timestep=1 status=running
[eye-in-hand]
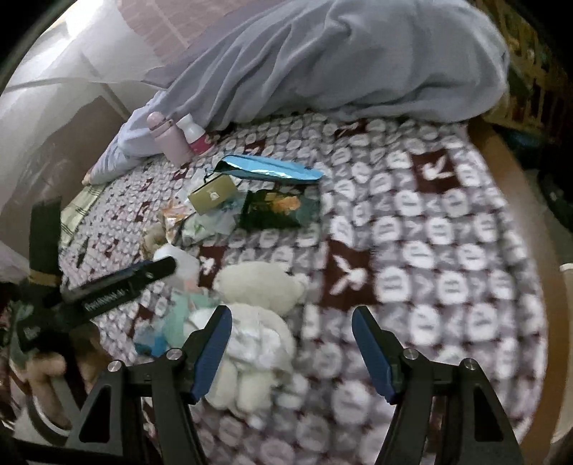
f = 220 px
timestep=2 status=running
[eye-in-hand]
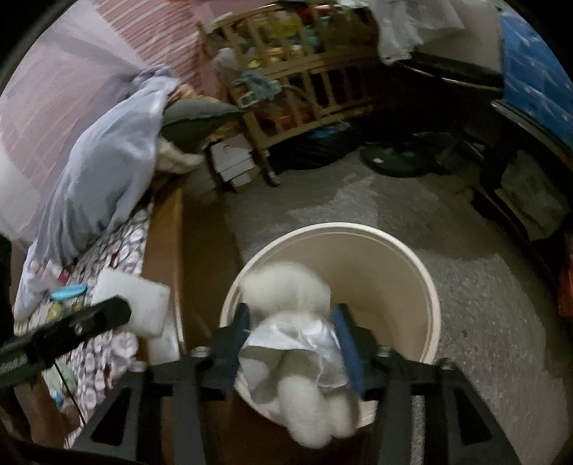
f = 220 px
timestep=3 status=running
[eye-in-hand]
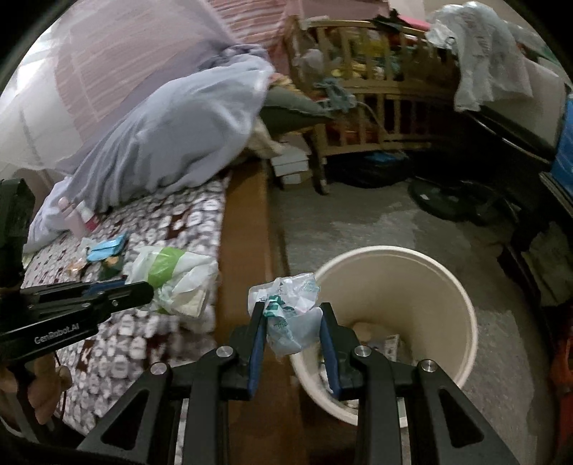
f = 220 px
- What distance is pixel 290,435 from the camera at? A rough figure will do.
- Estimated at 129 millimetres.
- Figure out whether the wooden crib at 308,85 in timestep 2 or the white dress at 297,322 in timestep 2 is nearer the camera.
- It looks like the white dress is nearer.
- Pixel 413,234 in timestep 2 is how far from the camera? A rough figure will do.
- 664 millimetres from the camera.
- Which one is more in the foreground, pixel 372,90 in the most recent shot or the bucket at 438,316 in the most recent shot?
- The bucket at 438,316 in the most recent shot is the nearer one.
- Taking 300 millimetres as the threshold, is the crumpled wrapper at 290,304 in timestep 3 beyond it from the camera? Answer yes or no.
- no
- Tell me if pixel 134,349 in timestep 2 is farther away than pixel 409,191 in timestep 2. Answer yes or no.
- no
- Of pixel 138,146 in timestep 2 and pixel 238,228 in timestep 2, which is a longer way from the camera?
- That's pixel 238,228 in timestep 2.
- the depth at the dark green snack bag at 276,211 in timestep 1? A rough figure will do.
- Looks like 228 millimetres.
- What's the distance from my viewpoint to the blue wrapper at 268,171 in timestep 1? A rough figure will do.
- The blue wrapper at 268,171 in timestep 1 sits about 209 millimetres away.
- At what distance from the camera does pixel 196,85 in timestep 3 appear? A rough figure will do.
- Its depth is about 273 millimetres.
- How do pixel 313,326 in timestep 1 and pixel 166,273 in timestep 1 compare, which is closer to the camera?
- Pixel 313,326 in timestep 1, it seems.
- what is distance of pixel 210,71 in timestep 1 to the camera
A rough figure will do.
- Close to 304 millimetres.
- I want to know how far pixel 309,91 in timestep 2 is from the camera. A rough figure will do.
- Depth: 738 millimetres.
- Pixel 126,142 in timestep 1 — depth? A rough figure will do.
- Its depth is about 572 millimetres.
